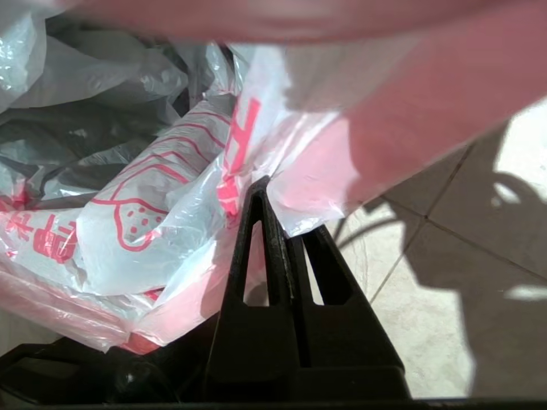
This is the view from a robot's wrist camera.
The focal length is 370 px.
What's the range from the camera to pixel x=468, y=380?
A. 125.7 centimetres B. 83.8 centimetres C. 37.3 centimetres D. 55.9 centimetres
C.
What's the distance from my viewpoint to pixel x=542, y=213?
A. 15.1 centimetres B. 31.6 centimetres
B.
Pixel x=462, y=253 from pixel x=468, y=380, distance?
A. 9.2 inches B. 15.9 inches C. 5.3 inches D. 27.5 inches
C.
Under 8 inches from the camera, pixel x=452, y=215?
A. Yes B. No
B.
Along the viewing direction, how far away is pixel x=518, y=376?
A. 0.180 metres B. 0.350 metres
B.
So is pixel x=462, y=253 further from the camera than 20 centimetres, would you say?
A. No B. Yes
B.
